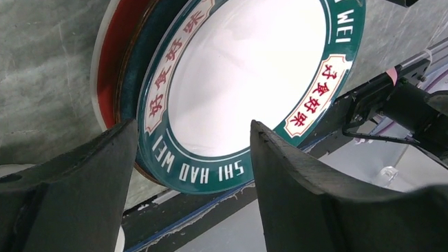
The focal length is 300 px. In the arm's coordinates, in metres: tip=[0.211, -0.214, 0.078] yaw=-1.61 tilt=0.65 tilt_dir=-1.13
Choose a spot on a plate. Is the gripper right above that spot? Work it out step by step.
Plate: at (241, 55)
Spot straight below the gripper: (162, 94)
Gap right in the image ≈ 0.066 m
Gap up in the image ≈ 0.003 m
Image right, in the arm's axes = (cos(yaw), sin(yaw)) = (cos(-1.61), sin(-1.61)) = (-0.039, -0.999)
Image up, in the arm's axes = (-sin(yaw), cos(yaw)) = (0.999, -0.039)
Move = gap right · image right + gap up · image up = 0.066 · (-0.039, -0.999) + 0.003 · (0.999, -0.039) = (0.000, -0.066) m
Goal = tip + move = (0.211, -0.214) + (0.000, -0.066) = (0.211, -0.280) m
Length of the move = √(0.000² + (-0.066)²) = 0.066 m
Lined up (within 0.02 m)? 0.066 ≥ 0.02, so no
